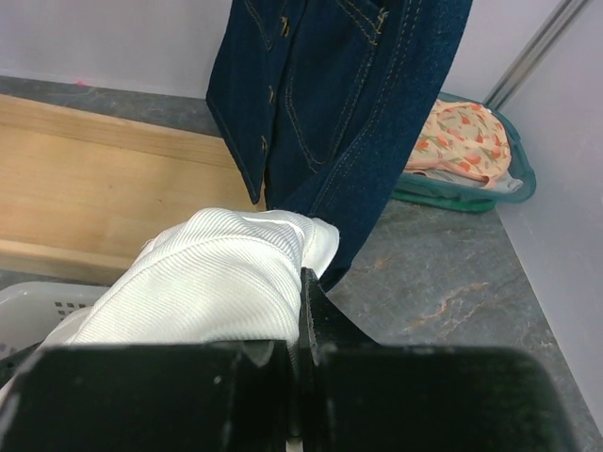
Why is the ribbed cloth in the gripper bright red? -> It isn't red; the ribbed cloth at the gripper is white.
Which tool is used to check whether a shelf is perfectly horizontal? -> A spirit level
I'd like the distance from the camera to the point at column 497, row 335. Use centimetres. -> 54.2
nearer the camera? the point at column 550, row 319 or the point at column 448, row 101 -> point at column 550, row 319
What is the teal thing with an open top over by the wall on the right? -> A plastic basket
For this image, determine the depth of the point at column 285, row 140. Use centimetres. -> 35.7
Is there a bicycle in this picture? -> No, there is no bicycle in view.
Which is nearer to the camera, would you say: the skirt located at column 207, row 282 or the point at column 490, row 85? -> skirt located at column 207, row 282
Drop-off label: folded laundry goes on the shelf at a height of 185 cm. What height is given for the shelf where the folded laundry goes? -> 185 cm
